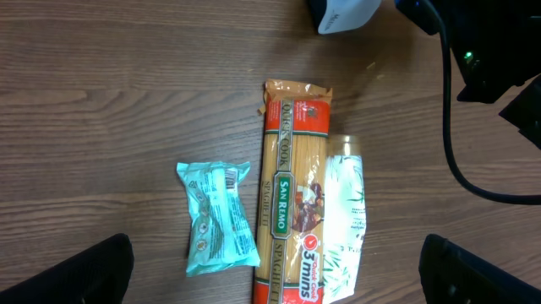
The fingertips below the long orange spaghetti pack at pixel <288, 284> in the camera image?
no
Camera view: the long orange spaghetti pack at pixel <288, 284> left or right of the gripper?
right
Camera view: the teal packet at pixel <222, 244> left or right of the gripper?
left
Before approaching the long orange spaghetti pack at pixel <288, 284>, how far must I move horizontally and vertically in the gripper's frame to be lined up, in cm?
2.0 to the right, then 19.8 down
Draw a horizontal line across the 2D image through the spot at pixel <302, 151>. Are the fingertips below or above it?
below
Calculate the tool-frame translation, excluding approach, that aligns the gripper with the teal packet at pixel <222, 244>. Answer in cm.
5.4 to the left, then 15.5 down
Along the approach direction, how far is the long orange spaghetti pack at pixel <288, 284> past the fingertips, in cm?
14.2
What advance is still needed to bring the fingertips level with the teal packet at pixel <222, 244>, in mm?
160
